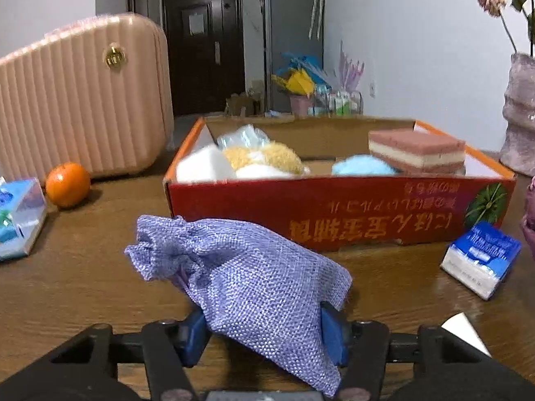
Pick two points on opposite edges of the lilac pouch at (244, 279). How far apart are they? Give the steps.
Physical size ~ 9.8 cm
Endpoints: (137, 220), (320, 322)
Size in pixels = sqrt((320 - 137)**2 + (322 - 220)**2) = 210 px
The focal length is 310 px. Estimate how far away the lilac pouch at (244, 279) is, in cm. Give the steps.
Distance from the camera = focal length * physical size / size in pixels = 310 * 9.8 / 210 = 14.5 cm
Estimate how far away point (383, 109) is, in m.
1.547
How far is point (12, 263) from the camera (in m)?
0.243
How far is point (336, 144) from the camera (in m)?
0.429
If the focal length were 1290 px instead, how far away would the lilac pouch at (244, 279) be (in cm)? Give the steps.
Distance from the camera = focal length * physical size / size in pixels = 1290 * 9.8 / 210 = 60.2 cm
